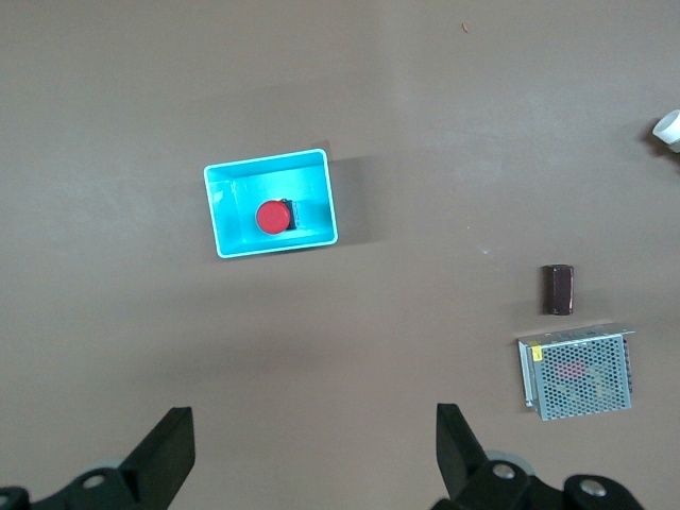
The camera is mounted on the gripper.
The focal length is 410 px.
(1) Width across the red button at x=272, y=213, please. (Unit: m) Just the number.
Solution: 0.037
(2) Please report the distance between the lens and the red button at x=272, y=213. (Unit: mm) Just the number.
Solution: 468
